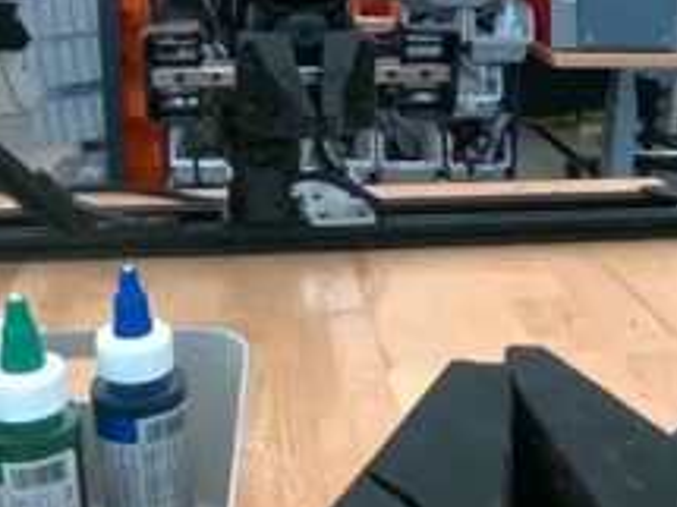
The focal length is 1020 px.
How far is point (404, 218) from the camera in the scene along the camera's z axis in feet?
2.567

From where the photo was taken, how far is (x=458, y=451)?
79 mm

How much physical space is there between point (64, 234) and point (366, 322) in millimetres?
247

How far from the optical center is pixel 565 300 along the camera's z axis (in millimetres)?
671

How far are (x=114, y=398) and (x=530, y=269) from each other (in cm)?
41.7

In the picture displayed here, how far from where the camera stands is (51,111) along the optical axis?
2.637m

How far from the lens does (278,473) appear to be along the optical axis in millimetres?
474

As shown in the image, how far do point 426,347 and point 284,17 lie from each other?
0.209 m

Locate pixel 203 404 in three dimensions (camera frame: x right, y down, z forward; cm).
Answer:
(-5.3, 6.0, 41.4)

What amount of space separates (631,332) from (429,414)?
560 mm

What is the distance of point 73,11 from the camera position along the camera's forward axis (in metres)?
2.561

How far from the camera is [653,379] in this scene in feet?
1.832

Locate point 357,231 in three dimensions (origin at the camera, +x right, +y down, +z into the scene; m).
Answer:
(0.016, -0.017, 0.766)

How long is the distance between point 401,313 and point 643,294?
167 millimetres

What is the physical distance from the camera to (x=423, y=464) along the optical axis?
0.255 ft

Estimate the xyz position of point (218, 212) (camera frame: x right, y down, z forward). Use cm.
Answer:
(-9.1, -3.2, 80.3)

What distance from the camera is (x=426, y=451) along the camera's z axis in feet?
0.261
